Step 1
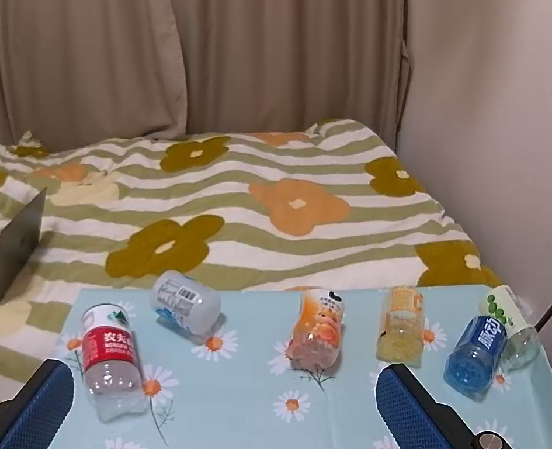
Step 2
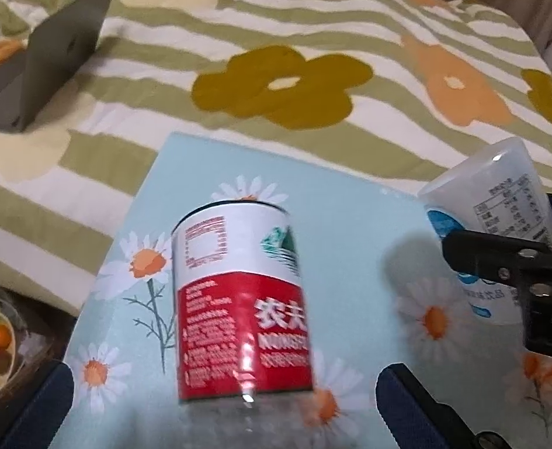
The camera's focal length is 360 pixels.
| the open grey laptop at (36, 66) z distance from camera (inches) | 16.3 |
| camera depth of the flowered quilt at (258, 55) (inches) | 24.9 |
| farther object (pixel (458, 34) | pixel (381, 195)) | pixel (458, 34) |
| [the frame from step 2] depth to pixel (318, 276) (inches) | 8.5 |
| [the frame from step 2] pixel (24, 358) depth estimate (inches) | 24.1 |
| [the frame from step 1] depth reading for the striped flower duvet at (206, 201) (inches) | 38.6 |
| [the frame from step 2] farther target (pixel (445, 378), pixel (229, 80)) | pixel (229, 80) |
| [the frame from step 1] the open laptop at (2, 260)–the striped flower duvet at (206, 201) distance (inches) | 22.0 |
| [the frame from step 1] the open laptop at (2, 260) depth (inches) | 24.9 |
